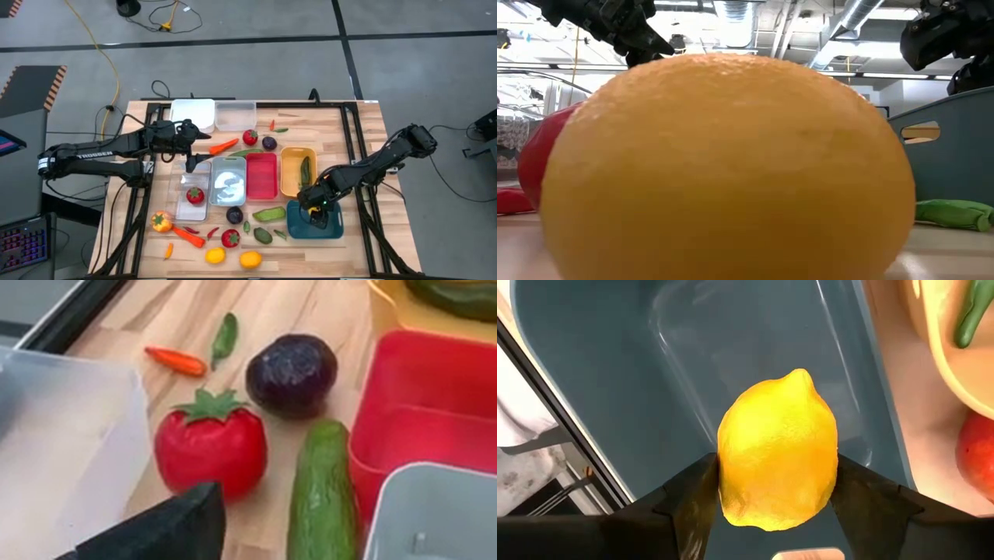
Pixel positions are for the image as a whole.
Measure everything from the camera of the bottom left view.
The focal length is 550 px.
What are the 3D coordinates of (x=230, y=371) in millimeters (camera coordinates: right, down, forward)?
(-13, -39, 454)

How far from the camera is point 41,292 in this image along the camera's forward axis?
217.5 centimetres

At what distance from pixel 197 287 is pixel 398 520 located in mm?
335

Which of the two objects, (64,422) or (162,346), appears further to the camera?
(162,346)

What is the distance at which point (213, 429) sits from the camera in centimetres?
32.7

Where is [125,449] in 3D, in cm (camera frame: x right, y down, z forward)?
(-7.4, 1.8, 36.2)

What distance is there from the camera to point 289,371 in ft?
1.225

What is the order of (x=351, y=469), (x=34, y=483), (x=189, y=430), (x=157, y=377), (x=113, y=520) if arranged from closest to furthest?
(x=351, y=469), (x=189, y=430), (x=113, y=520), (x=34, y=483), (x=157, y=377)

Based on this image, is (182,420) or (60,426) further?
(60,426)

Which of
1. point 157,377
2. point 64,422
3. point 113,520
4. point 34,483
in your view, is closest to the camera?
point 113,520

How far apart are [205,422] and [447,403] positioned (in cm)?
18.3

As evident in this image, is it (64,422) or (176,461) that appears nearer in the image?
(176,461)

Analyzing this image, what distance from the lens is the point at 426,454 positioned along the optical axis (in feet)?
1.225

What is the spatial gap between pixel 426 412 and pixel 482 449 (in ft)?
0.167

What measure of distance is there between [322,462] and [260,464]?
39 mm

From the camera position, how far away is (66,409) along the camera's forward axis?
0.413 metres

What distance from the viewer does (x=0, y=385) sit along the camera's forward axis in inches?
16.00

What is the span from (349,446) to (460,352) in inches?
4.73

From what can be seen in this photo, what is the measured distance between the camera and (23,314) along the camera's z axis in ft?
6.839

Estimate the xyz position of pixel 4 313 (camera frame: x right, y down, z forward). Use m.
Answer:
(-0.843, -0.379, 2.102)

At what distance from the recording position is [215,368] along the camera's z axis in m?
0.458

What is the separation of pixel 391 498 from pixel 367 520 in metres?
0.054

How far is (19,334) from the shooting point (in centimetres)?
201.2
